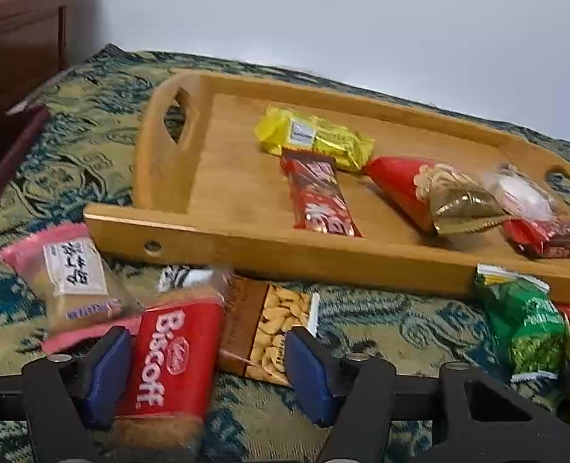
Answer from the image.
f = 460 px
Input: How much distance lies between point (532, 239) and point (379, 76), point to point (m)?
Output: Approx. 0.505 m
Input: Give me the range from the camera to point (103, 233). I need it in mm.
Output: Approx. 201 mm
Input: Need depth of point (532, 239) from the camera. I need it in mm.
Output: Approx. 282 mm
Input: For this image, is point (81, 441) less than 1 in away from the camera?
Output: No
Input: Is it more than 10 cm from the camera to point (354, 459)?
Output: No
